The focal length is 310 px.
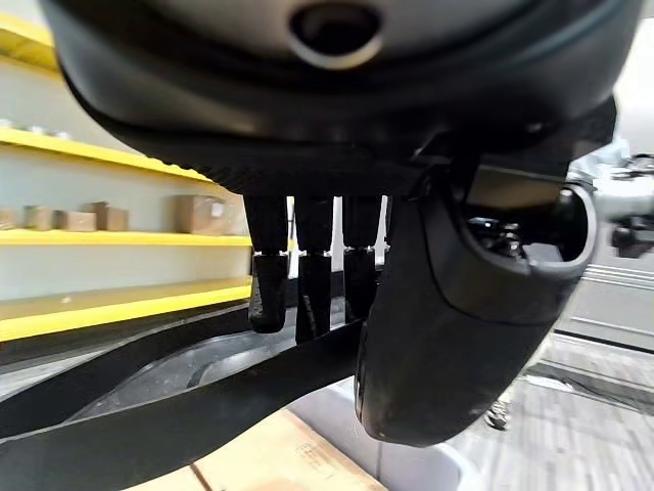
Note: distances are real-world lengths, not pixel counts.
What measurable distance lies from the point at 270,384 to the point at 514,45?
0.10 metres

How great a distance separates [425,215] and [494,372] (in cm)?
3.9

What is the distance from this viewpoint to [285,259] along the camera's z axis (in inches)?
5.40

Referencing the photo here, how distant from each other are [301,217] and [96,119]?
8.4 cm

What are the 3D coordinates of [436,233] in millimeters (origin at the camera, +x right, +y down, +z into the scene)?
(19, -5, 61)

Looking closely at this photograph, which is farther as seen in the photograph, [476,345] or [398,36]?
[476,345]

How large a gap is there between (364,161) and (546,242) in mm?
39

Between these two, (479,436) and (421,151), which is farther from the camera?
(479,436)

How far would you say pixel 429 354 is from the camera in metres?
0.07

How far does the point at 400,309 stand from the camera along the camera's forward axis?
7.3cm

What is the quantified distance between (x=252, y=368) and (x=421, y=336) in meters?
0.06

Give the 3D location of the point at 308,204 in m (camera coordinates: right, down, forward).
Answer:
(-0.013, -0.024, 0.132)

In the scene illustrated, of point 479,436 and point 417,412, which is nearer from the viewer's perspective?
point 417,412

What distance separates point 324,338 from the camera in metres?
0.11

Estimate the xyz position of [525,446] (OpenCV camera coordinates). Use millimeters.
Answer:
(602, 601, 1000)

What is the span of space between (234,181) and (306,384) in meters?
0.07

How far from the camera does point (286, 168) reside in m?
0.07

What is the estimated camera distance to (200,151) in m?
0.06

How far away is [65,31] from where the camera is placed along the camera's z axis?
0.04 m

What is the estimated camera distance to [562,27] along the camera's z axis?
0.04 meters

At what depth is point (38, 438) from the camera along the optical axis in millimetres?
83

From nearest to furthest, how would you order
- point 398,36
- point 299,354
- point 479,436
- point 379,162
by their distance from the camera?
1. point 398,36
2. point 379,162
3. point 299,354
4. point 479,436

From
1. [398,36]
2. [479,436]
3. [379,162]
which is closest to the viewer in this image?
[398,36]
